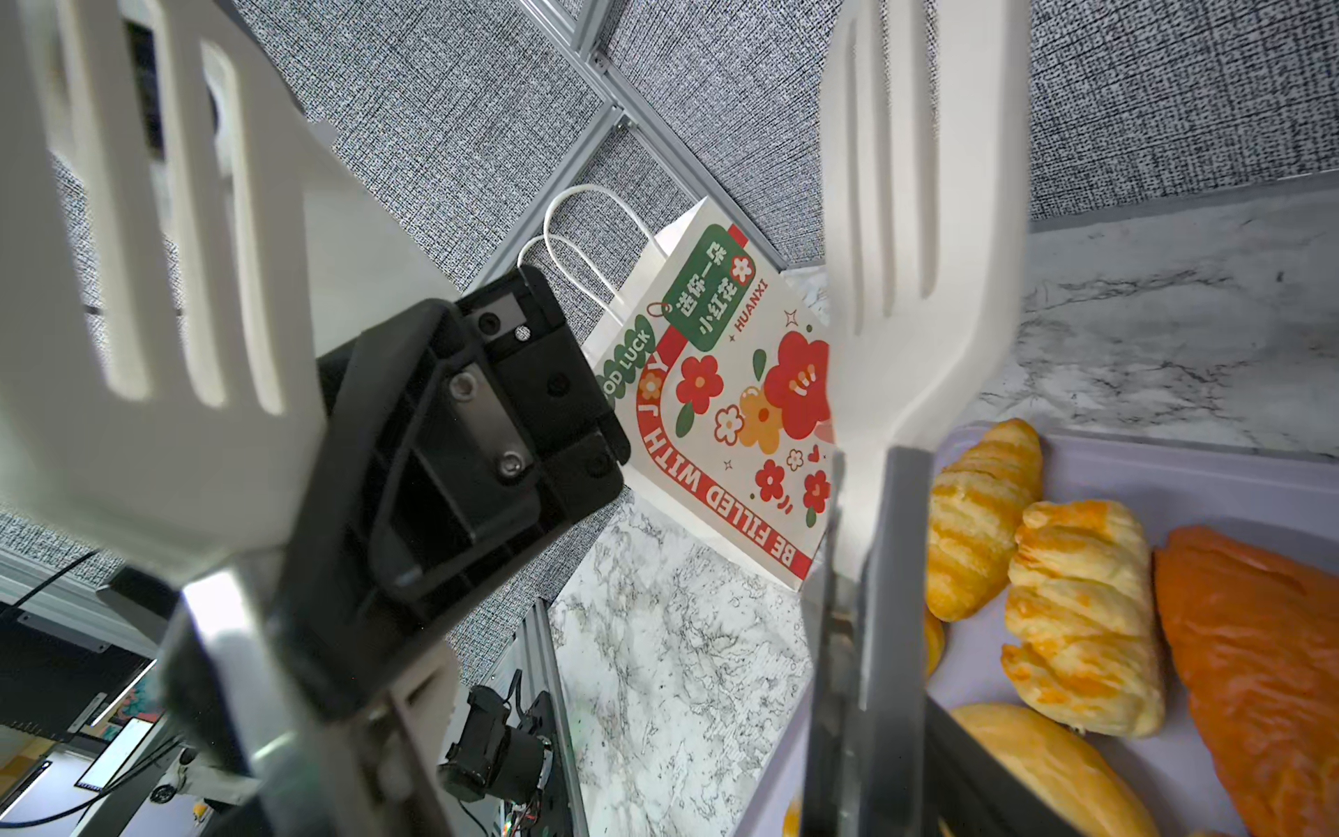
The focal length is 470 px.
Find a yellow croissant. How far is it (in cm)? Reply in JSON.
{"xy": [987, 486], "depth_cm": 30.5}
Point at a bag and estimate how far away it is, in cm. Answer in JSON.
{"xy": [704, 347], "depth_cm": 38.8}
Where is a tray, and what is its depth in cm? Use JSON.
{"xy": [1146, 475], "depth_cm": 28.1}
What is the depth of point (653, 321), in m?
0.368
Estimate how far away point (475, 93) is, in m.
0.721
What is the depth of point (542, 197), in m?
0.751
